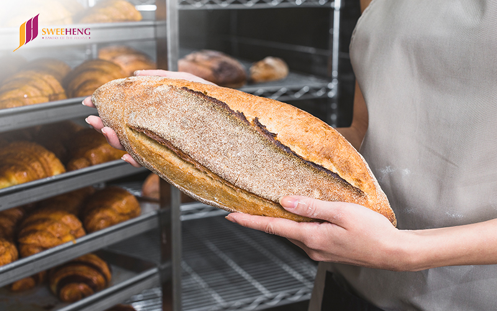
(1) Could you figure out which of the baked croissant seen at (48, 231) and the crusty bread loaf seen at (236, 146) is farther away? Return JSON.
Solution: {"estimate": "baked croissant"}
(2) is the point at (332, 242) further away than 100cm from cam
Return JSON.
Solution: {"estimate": false}
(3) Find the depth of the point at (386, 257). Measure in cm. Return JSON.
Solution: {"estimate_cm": 56.7}
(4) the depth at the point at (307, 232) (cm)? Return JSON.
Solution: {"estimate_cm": 58.3}
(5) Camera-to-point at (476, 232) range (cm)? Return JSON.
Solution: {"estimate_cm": 56.0}
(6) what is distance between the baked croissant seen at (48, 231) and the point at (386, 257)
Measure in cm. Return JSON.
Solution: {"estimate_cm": 53.8}
